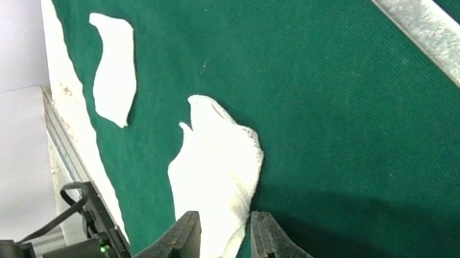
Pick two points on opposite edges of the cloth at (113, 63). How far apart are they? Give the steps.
Actual span: about 6.7 cm
Edges: (111, 18), (116, 124)
Span in pixels = sqrt((116 - 111)^2 + (124 - 18)^2) = 106 px
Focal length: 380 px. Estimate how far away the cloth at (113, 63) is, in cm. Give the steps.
Depth = focal length * actual span / span in pixels = 380 * 6.7 / 106 = 24.0 cm
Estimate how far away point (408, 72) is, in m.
0.092
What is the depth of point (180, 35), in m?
0.176
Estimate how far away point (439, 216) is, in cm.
9.3
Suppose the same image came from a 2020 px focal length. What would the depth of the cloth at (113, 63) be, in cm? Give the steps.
Depth = focal length * actual span / span in pixels = 2020 * 6.7 / 106 = 127.7 cm
